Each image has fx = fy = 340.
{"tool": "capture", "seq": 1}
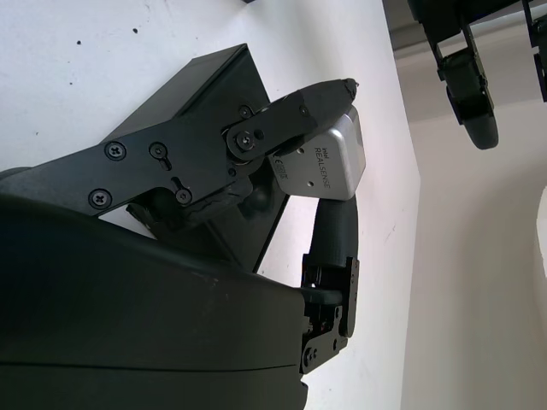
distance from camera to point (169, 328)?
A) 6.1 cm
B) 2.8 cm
A
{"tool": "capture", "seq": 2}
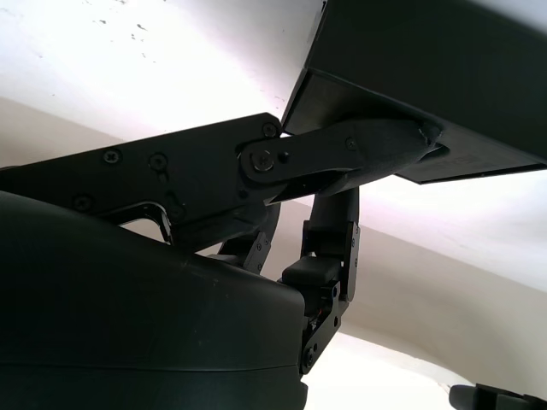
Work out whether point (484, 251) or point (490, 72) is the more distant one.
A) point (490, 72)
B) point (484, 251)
B
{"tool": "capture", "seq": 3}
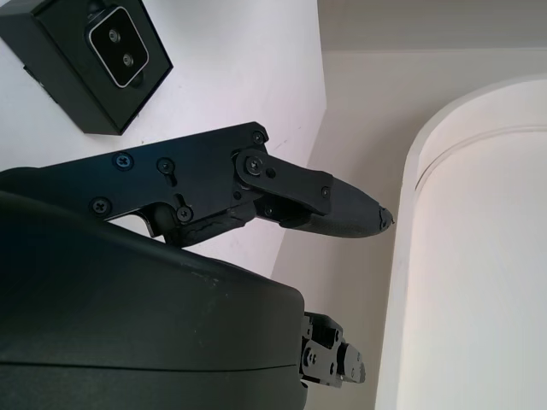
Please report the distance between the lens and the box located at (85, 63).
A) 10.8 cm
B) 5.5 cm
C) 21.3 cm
C
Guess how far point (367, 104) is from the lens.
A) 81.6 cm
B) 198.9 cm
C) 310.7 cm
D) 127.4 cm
D
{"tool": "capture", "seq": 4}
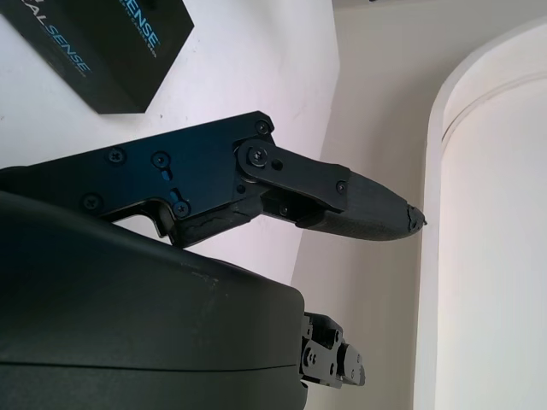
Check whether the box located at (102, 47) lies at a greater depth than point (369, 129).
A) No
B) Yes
A
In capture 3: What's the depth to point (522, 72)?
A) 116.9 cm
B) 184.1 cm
A
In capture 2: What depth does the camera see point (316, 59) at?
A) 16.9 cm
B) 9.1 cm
B
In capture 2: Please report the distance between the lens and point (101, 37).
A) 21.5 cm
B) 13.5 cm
A
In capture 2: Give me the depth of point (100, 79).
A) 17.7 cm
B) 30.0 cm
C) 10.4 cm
B
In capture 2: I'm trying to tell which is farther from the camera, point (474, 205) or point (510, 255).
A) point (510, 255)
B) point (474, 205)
A
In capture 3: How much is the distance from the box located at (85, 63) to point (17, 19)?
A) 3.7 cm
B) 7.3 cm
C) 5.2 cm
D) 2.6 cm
A
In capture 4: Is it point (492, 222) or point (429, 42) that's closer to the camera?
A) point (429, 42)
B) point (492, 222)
B
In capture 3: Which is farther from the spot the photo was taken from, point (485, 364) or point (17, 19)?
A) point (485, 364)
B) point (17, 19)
A
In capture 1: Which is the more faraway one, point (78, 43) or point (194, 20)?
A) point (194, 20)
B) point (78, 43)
A
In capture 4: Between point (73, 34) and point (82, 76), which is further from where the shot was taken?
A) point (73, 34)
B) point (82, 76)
B
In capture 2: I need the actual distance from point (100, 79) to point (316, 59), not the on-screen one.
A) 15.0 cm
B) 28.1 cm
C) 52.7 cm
B
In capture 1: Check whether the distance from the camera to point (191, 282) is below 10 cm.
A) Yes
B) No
A
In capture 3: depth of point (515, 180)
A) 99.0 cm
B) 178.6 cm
A
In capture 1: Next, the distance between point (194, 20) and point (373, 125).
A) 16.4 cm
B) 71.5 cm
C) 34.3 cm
C
